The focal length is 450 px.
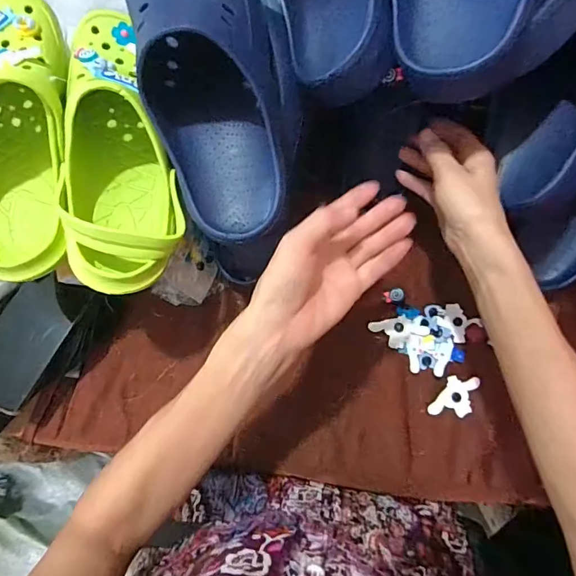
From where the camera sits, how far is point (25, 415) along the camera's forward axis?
506 millimetres

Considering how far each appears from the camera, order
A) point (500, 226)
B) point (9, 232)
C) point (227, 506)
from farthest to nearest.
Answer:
point (227, 506) → point (9, 232) → point (500, 226)

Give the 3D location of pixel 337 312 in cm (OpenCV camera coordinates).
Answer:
(3.7, 1.8, 34.4)

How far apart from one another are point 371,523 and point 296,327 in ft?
0.955

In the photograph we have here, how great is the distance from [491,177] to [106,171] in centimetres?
35.1

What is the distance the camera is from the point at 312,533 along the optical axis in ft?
1.236

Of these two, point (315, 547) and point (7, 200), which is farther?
point (7, 200)

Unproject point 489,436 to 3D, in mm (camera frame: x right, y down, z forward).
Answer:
(215, 157, 512)

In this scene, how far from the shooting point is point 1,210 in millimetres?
409

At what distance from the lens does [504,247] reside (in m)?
0.359

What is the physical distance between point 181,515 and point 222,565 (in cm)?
21.2

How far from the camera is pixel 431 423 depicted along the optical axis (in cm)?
51.4

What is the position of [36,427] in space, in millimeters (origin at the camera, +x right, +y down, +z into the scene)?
(-286, 158, 506)

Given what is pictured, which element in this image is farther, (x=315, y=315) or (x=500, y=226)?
(x=500, y=226)

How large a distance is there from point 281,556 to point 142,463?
0.392 feet

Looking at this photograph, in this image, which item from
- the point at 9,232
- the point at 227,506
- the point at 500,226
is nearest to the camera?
the point at 500,226

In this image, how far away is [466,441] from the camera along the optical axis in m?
0.510

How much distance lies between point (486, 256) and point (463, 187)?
6.0cm

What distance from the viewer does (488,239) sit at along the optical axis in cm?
36.3

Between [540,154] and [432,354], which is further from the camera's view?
[432,354]

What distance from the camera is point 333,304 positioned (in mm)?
344

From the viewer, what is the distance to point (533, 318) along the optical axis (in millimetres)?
353

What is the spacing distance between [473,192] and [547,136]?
129mm
